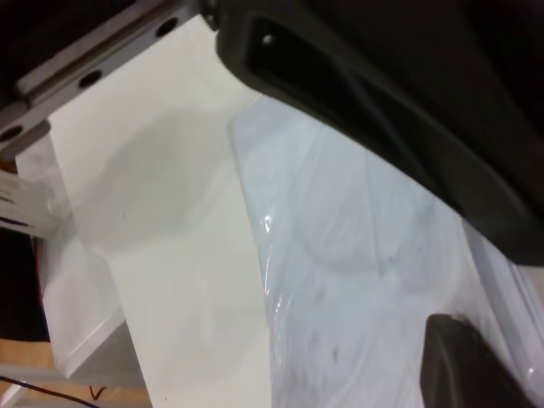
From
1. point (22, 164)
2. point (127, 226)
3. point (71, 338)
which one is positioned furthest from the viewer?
point (22, 164)

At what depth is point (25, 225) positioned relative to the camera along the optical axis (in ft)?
3.611

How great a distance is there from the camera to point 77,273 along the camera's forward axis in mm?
1063

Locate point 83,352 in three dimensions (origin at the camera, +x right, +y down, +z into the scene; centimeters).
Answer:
(-34.9, 27.4, 99.1)

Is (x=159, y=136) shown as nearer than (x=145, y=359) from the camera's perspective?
No

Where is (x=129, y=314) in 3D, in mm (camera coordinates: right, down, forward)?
(-110, 85, 415)

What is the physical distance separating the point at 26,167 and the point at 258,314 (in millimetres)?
1120

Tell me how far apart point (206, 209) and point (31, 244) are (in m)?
0.899

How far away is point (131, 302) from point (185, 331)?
0.070 metres

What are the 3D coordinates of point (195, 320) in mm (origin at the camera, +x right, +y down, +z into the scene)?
(-52, 80, 370)

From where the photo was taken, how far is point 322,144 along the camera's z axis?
1.121 feet

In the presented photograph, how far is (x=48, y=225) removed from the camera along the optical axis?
3.730 ft

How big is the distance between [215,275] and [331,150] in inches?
4.77

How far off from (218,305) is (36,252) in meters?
0.930

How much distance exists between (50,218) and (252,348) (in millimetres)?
937

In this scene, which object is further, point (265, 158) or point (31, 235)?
point (31, 235)

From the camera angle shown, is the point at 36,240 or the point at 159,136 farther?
the point at 36,240

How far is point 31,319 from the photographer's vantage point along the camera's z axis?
1.109 meters

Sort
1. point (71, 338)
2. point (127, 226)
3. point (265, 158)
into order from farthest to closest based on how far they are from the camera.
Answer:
1. point (71, 338)
2. point (127, 226)
3. point (265, 158)

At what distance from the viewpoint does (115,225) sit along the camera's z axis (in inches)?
18.17

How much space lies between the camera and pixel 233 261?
0.363 metres

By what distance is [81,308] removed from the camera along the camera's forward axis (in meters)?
1.031

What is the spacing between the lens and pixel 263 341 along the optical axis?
12.93 inches
